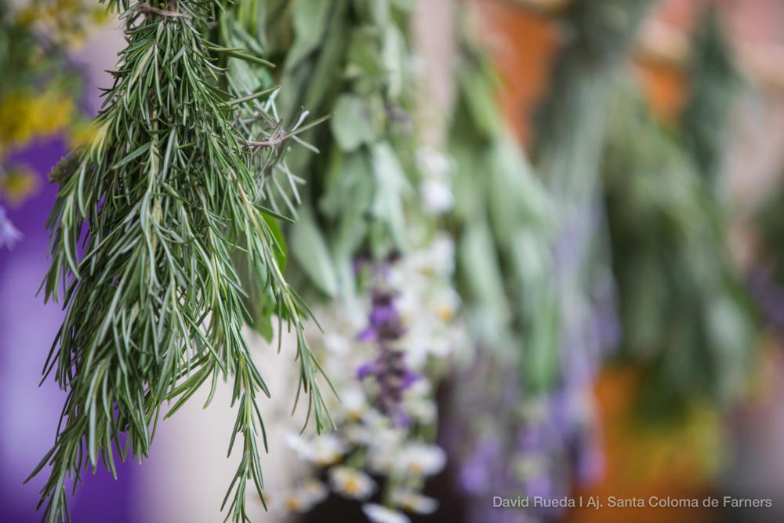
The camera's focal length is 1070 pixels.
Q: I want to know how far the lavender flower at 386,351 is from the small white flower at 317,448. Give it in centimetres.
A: 6.2 centimetres
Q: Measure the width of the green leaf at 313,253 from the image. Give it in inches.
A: 0.7 inches
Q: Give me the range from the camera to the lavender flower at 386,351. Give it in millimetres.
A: 559 millimetres
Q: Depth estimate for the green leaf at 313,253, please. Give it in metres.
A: 0.526 metres
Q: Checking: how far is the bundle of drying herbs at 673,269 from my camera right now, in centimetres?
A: 90.9 centimetres
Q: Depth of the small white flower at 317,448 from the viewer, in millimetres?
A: 542 millimetres
